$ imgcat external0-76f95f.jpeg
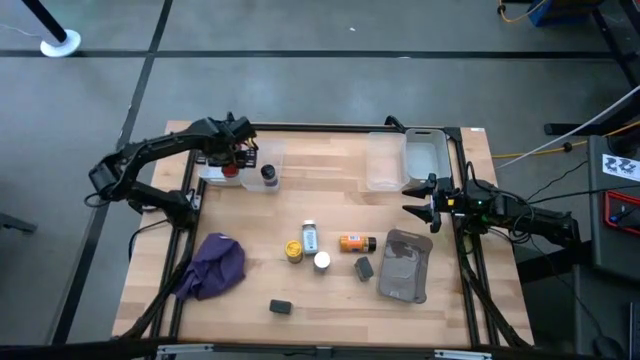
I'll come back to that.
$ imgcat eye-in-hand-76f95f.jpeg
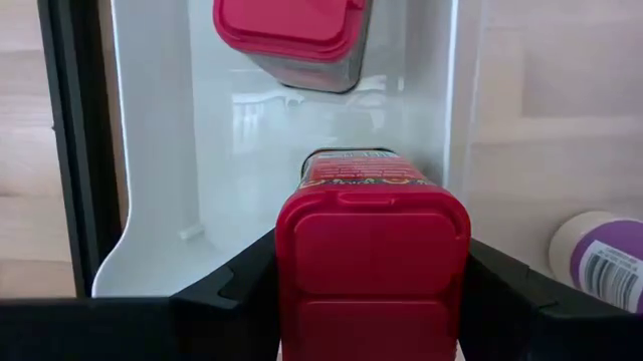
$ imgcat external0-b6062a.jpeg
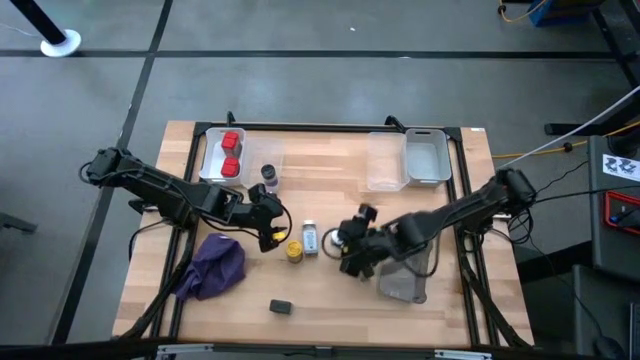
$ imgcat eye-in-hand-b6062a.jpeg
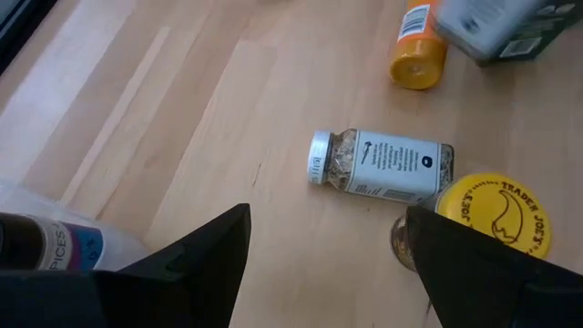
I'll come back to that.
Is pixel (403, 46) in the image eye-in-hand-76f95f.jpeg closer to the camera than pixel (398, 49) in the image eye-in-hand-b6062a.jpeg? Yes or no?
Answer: Yes.
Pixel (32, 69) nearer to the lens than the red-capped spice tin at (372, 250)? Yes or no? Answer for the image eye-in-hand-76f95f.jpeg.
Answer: No.
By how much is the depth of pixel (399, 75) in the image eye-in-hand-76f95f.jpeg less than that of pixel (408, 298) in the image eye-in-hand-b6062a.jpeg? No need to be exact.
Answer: 4 cm.
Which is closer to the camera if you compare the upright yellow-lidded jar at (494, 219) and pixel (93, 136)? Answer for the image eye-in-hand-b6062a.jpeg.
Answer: The upright yellow-lidded jar at (494, 219).
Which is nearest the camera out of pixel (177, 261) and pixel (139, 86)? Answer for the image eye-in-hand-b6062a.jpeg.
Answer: Pixel (177, 261).
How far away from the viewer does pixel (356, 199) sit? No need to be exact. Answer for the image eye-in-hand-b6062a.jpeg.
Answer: 26 cm.
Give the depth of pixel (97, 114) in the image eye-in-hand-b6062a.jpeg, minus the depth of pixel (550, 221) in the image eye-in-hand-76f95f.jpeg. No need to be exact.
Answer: 12 cm.
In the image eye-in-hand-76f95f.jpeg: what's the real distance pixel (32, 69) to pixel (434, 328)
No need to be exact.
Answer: 28 cm.
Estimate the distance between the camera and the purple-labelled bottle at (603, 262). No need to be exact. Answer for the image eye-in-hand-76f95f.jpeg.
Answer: 15 cm.
